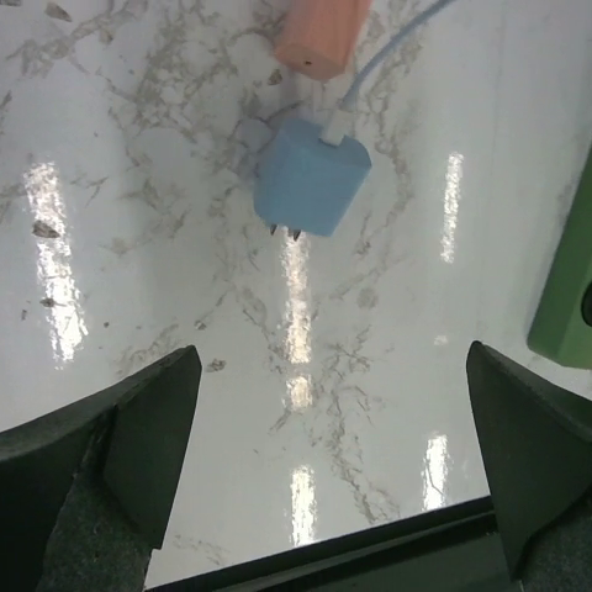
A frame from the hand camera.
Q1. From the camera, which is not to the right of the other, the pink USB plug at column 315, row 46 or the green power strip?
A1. the pink USB plug

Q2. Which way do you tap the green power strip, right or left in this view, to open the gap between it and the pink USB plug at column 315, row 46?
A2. right

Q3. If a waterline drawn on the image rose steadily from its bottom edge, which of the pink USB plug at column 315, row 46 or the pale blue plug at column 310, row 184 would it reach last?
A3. the pink USB plug

